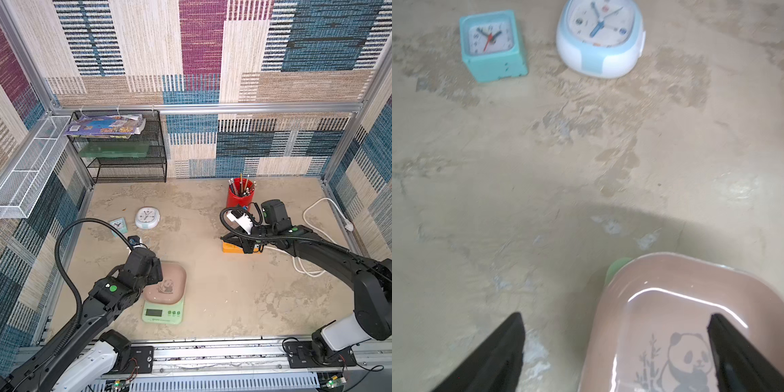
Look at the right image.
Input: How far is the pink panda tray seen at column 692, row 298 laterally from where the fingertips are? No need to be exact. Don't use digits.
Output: Sixty-five millimetres to the right
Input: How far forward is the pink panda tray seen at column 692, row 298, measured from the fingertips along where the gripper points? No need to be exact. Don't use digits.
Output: Eighty millimetres
